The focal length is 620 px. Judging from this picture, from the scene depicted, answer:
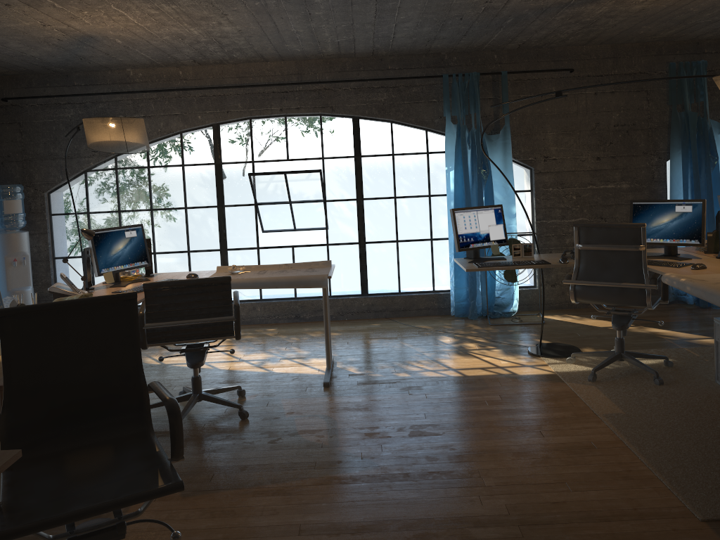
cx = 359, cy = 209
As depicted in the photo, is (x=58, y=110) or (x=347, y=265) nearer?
(x=58, y=110)

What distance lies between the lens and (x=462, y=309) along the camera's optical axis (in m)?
5.85

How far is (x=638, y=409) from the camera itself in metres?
3.47

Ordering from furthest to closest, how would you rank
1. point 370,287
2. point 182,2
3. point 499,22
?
point 370,287 > point 499,22 > point 182,2

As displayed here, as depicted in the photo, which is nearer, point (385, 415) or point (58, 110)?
point (385, 415)

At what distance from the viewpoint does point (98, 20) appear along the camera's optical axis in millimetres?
4160

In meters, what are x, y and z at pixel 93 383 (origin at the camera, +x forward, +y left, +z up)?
(2.19, 0.94, -0.61)

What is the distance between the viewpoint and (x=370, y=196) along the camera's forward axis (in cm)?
1845

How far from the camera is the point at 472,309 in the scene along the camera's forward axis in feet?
18.8

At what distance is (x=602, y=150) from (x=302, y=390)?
372 centimetres

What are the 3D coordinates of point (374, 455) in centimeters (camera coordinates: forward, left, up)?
(309, -7, -122)

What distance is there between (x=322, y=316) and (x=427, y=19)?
297 centimetres

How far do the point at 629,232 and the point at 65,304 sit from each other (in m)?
3.22

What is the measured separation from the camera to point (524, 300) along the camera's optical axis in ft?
19.7

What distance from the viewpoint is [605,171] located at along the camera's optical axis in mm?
5946

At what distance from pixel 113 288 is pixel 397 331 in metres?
2.48

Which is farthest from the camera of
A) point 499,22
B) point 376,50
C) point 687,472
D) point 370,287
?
point 370,287

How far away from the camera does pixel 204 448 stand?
3270mm

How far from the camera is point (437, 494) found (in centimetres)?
268

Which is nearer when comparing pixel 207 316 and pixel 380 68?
pixel 207 316

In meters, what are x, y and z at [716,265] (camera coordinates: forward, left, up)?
(3.78, -2.17, -0.34)

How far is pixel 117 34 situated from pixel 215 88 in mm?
1313

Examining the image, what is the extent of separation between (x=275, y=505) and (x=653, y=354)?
2793mm
